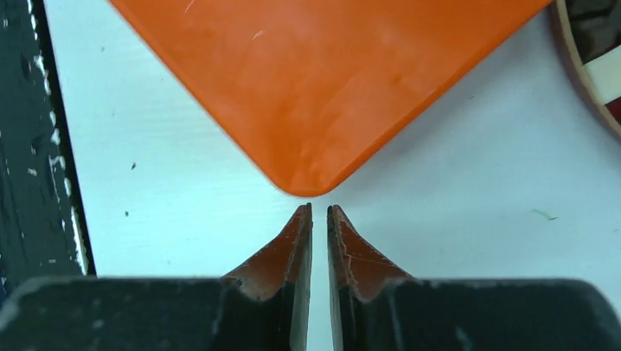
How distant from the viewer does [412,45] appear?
0.169m

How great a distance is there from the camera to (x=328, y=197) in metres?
0.246

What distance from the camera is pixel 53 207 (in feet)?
0.839

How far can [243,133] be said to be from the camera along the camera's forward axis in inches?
7.07

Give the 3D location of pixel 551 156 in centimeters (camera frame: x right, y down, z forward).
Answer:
(15.7, -1.2, 23.6)

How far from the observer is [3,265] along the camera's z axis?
10.27 inches

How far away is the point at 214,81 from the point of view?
0.580 ft

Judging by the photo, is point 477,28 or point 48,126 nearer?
point 477,28

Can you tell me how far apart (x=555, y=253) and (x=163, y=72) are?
285 millimetres

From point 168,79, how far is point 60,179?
100 mm

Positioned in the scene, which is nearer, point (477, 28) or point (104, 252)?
point (477, 28)

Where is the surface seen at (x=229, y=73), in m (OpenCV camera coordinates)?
(-0.038, -0.048, 0.176)

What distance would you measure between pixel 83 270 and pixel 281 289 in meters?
0.245

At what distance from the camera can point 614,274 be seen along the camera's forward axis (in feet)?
0.798

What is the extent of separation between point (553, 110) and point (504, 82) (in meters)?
0.037

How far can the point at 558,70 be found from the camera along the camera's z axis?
0.230 metres

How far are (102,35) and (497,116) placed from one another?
26.0 cm

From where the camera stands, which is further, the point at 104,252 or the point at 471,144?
the point at 104,252

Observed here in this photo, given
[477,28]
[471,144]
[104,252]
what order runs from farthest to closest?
1. [104,252]
2. [471,144]
3. [477,28]

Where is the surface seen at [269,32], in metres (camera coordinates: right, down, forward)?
(-0.019, -0.067, 0.174)

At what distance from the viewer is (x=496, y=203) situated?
0.242 metres

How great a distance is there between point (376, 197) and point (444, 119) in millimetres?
66

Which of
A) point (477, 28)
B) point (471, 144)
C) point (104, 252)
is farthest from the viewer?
point (104, 252)
